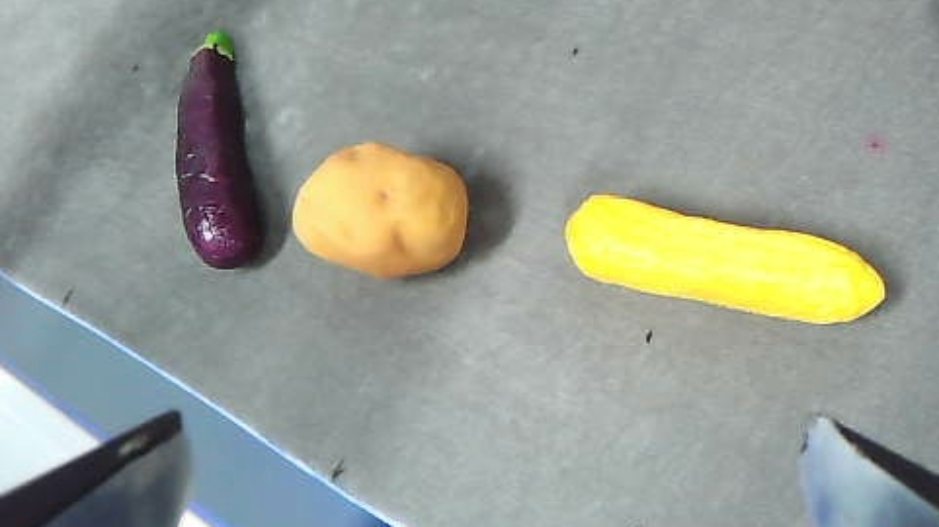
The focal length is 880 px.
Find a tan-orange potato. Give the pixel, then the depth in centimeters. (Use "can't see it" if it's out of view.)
(379, 207), 40.5 centimeters
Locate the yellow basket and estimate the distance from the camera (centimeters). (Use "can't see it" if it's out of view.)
can't see it
